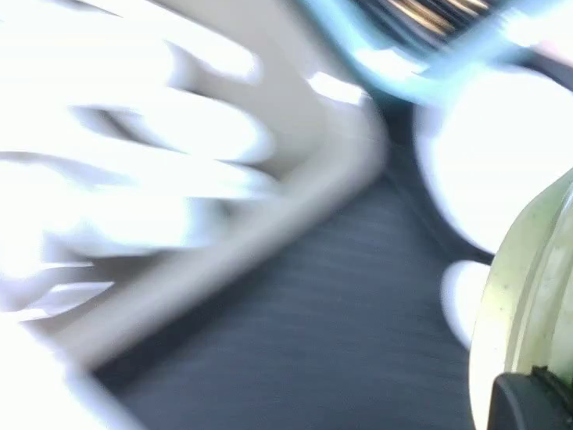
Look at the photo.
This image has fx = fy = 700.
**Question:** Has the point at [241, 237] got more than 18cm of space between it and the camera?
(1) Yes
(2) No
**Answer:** 1

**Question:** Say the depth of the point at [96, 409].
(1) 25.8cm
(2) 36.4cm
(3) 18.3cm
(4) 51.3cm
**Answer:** 2

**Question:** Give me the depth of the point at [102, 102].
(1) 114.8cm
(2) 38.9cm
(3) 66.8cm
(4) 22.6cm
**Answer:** 2

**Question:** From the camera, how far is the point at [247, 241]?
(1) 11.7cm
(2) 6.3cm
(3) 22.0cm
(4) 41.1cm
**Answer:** 4

